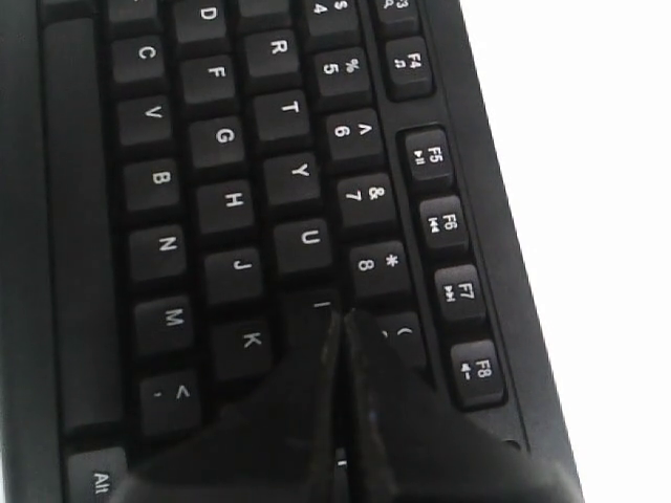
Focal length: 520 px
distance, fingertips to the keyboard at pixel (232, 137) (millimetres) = 71
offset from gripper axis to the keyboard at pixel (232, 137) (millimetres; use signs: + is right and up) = [-30, 48]
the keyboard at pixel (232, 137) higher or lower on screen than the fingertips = higher
